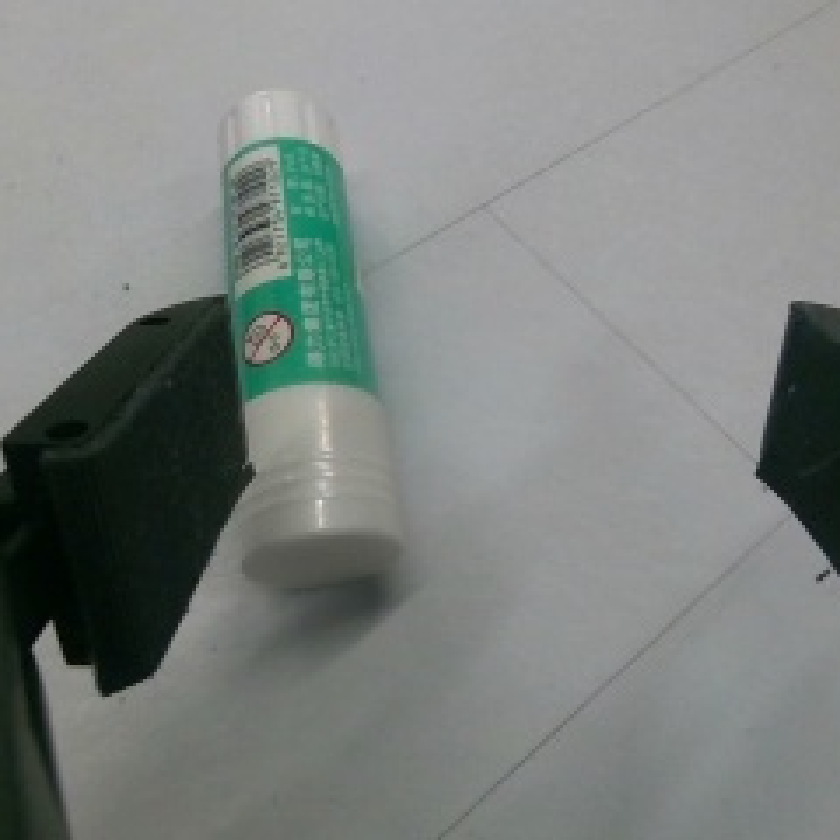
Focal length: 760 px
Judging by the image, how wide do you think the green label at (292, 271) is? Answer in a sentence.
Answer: For the green label at (292, 271), the width is 0.021 m.
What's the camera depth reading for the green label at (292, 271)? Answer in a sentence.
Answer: Seen from the camera, the green label at (292, 271) lies at a depth of 0.130 m.
